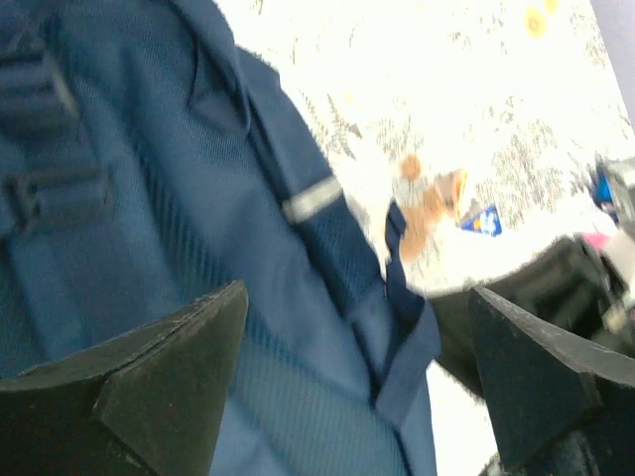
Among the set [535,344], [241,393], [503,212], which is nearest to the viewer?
[535,344]

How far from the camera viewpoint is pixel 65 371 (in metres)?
0.079

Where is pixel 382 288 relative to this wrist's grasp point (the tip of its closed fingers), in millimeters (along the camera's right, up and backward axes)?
(27, -10, -106)

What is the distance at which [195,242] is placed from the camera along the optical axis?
0.215 metres

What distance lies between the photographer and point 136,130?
21.0 centimetres

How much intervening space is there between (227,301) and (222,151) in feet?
0.361

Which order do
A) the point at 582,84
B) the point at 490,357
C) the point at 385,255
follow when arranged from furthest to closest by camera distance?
the point at 582,84 → the point at 385,255 → the point at 490,357

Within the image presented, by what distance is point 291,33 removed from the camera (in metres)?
0.323

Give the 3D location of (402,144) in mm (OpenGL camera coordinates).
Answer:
(73, 80, -359)

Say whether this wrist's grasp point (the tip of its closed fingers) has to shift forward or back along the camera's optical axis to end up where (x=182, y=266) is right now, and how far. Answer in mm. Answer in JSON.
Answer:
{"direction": "forward", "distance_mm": 63}

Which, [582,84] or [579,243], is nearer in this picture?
[579,243]

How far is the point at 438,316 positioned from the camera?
0.249m

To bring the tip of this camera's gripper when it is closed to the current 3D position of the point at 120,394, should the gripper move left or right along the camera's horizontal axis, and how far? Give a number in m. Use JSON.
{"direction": "left", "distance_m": 0.047}

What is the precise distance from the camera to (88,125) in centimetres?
19.9

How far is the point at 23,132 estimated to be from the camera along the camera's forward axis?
0.190 metres

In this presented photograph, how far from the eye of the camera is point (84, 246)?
19.1cm

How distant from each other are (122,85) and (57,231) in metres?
0.074

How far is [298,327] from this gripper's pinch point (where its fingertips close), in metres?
0.088

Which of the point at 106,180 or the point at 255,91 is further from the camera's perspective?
the point at 255,91

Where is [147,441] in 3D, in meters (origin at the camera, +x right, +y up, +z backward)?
(-0.034, -0.041, -0.087)

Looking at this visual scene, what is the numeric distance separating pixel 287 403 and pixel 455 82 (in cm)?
31.5

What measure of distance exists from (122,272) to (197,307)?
3.55 inches

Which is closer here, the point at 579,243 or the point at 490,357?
the point at 490,357

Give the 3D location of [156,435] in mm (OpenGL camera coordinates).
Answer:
(-33, -41, -91)

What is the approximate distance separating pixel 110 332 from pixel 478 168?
0.333 meters

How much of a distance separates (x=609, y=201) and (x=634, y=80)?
17.2cm

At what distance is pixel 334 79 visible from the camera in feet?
1.100
